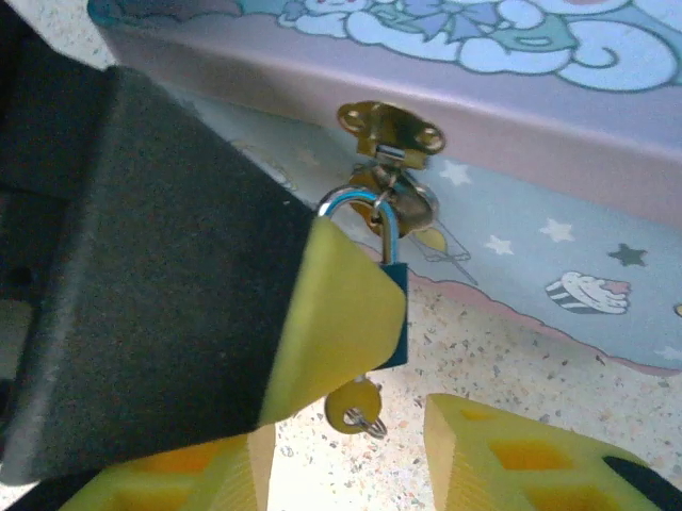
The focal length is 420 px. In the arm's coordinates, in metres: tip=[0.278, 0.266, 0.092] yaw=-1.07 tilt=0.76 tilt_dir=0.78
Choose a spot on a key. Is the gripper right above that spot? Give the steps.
Key: pixel (352, 408)
Going straight down, the gripper lands at: (354, 412)
Error right in the picture ~ 0.000 m
Error up in the picture ~ 0.001 m
Picture right, in the arm's axes = (cos(yaw), sin(yaw)) = (cos(-1.07), sin(-1.07)) = (0.480, -0.877)
Picture up, in the arm's axes = (-sin(yaw), cos(yaw)) = (0.877, 0.480)
Move = error right * picture right + error up * picture up = 0.000 * (0.480, -0.877) + 0.001 * (0.877, 0.480) = (0.001, 0.000) m
Target = tip + move = (0.278, 0.266) + (0.001, 0.000) = (0.279, 0.266) m
Distance to move = sqrt(0.001**2 + 0.000**2) = 0.001 m
Lined up (within 0.02 m)? 0.001 < 0.02, so yes
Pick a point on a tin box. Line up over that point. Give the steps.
Tin box: pixel (554, 229)
Going straight down, the gripper lands at: (354, 412)
Error right in the picture ~ 0.045 m
Error up in the picture ~ 0.037 m
Picture right, in the arm's axes = (cos(yaw), sin(yaw)) = (cos(-1.07), sin(-1.07)) = (0.480, -0.877)
Picture up, in the arm's axes = (-sin(yaw), cos(yaw)) = (0.877, 0.480)
Move = error right * picture right + error up * picture up = 0.045 * (0.480, -0.877) + 0.037 * (0.877, 0.480) = (0.054, -0.022) m
Target = tip + move = (0.278, 0.266) + (0.054, -0.022) = (0.332, 0.244) m
Distance to move = sqrt(0.054**2 + (-0.022)**2) = 0.058 m
Lined up before moving (within 0.02 m)? 0.058 >= 0.02, so no
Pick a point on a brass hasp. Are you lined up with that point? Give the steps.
Brass hasp: pixel (391, 128)
Going straight down, the gripper lands at: (354, 412)
Error right in the picture ~ 0.015 m
Error up in the picture ~ 0.055 m
Picture right, in the arm's axes = (cos(yaw), sin(yaw)) = (cos(-1.07), sin(-1.07)) = (0.480, -0.877)
Picture up, in the arm's axes = (-sin(yaw), cos(yaw)) = (0.877, 0.480)
Move = error right * picture right + error up * picture up = 0.015 * (0.480, -0.877) + 0.055 * (0.877, 0.480) = (0.055, 0.013) m
Target = tip + move = (0.278, 0.266) + (0.055, 0.013) = (0.333, 0.279) m
Distance to move = sqrt(0.055**2 + 0.013**2) = 0.057 m
Lined up (within 0.02 m)? 0.057 >= 0.02, so no
